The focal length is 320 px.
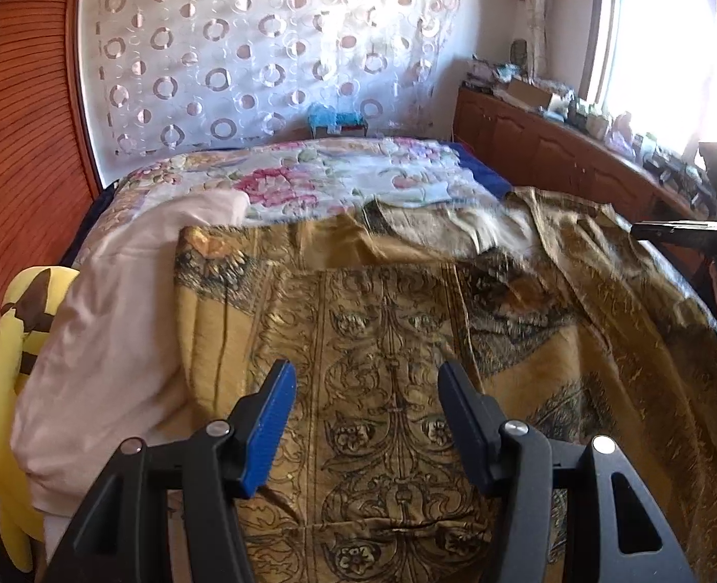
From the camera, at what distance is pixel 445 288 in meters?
0.207

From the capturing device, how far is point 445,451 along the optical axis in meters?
0.136

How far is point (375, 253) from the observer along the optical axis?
0.739 feet

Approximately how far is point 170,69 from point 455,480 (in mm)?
2033

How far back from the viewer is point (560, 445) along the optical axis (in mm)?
65

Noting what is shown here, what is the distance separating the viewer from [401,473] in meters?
0.128

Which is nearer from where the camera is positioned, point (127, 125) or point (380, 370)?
point (380, 370)

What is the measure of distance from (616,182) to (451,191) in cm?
81.8

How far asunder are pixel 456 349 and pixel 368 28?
1.977 meters

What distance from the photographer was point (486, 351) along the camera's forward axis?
0.589ft

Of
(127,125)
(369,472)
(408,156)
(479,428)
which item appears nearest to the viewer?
(479,428)

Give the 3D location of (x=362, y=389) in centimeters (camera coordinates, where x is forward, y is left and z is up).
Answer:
(15.9, -0.2, -5.1)

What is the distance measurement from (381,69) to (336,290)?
193.1 centimetres

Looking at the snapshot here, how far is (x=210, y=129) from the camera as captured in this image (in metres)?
1.541

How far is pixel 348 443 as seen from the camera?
13.8 centimetres

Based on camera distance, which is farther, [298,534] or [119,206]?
[119,206]

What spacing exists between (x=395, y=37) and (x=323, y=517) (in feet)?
6.904

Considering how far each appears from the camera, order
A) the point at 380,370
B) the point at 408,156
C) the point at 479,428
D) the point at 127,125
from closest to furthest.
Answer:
the point at 479,428, the point at 380,370, the point at 408,156, the point at 127,125

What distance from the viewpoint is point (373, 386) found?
0.160 m

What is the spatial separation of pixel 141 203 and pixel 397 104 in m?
1.634

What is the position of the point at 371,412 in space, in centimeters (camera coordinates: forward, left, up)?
(15.0, -0.6, -6.1)

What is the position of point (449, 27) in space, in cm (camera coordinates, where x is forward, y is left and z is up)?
(143.2, -57.2, 170.2)

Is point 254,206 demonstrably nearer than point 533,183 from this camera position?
Yes
